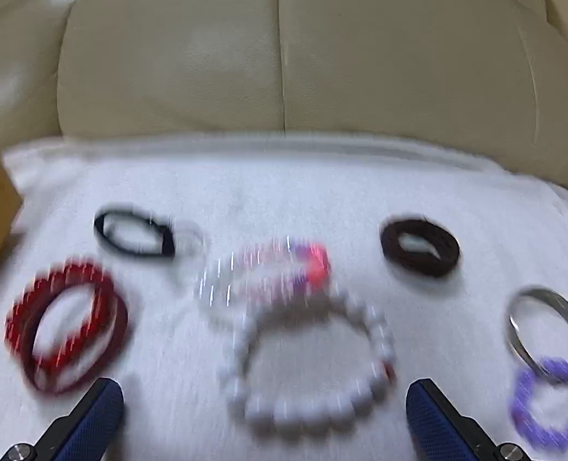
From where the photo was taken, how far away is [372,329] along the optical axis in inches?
5.00

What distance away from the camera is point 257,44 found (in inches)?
9.77

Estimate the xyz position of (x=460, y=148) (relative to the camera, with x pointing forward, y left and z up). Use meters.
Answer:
(0.281, -0.166, 0.083)

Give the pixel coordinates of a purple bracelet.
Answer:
[556, 410]

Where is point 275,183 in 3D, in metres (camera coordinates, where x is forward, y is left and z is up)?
(0.213, 0.005, 0.030)

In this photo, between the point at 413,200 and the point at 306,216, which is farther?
the point at 413,200

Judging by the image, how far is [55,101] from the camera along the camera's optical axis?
295mm

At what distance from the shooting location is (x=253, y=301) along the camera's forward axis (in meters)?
0.134

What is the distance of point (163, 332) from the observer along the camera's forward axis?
11.9 centimetres

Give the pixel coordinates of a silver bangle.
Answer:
[548, 329]

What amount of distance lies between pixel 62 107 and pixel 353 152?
0.983ft

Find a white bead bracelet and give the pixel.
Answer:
(309,367)

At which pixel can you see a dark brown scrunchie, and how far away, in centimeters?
(420, 247), 16.9 centimeters

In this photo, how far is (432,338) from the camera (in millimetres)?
126

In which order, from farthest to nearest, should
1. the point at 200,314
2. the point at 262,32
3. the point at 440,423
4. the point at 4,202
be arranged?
the point at 262,32
the point at 4,202
the point at 200,314
the point at 440,423

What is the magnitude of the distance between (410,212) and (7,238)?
0.264 metres

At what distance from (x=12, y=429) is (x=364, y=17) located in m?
0.358

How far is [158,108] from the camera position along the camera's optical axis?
0.266m

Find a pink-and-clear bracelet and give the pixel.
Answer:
[263, 272]

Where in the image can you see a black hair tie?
[135,234]

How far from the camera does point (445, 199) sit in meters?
0.217

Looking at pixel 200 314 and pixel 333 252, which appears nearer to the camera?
pixel 200 314

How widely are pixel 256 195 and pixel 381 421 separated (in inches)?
5.65
